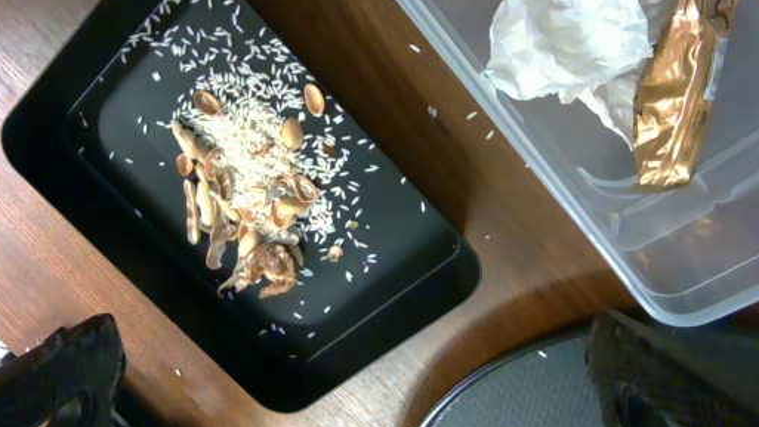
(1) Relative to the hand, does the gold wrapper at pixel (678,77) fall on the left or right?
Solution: right
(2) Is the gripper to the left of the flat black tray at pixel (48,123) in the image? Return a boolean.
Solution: false
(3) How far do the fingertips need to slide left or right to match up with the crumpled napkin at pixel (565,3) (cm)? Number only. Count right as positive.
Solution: 10.0
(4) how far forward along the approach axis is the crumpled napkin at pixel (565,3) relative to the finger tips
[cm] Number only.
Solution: 17.1
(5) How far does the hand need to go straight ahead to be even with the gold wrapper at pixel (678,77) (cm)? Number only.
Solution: 16.4
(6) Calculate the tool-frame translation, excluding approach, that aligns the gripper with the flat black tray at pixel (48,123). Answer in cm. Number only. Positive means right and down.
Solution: (-21.2, 4.3)
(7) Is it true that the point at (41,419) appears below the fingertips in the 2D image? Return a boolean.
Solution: true
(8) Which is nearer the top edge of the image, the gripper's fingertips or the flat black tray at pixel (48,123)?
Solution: the flat black tray at pixel (48,123)
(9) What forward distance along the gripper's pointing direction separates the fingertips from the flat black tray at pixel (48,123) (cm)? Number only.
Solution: 23.3
